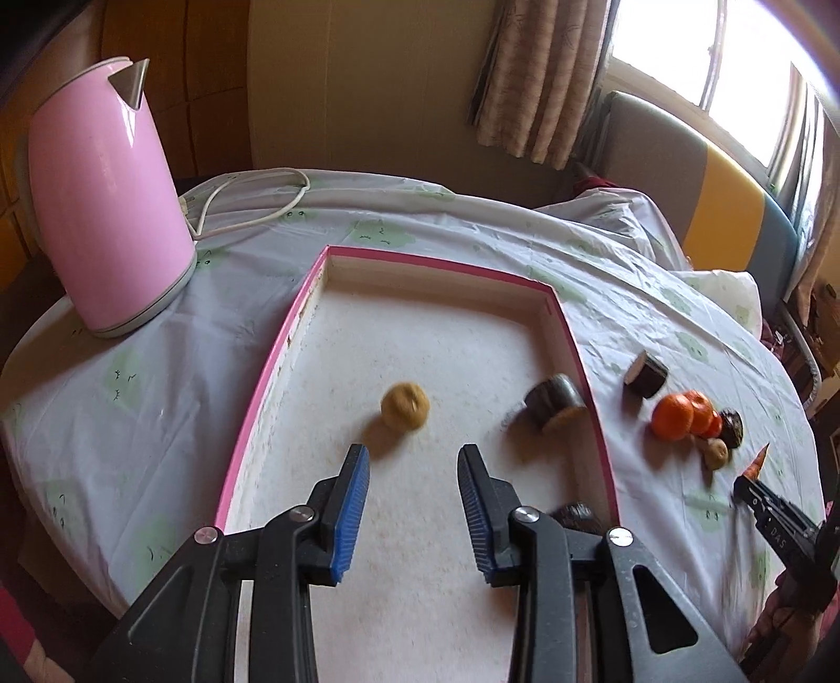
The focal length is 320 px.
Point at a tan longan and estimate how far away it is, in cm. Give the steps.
Position in the image: (405, 406)
Edge pixels: (387, 426), (423, 390)
Span in pixels = √((423 - 387)² + (426 - 390)²) = 51 px
Real span ≈ 2.7 cm
Distance = focal length · real span / span in pixels = 320 · 2.7 / 51 = 16.9 cm
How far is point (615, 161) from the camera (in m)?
0.695
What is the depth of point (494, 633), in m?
0.113
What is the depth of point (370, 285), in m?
0.247
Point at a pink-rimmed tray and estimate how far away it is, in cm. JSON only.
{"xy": [273, 368], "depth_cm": 16.4}
